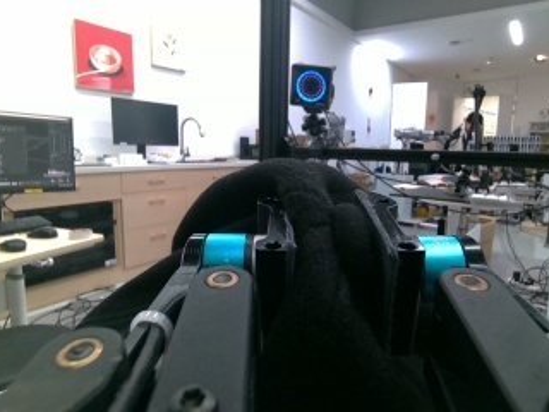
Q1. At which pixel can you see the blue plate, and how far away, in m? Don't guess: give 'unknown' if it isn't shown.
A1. unknown

Q2. How far back from the lens is the black fabric at (328,224)? In m, please. Don't guess: give 'unknown' if it isn't shown.
A2. Roughly 0.10 m

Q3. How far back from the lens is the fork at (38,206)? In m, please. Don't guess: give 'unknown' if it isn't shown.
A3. unknown

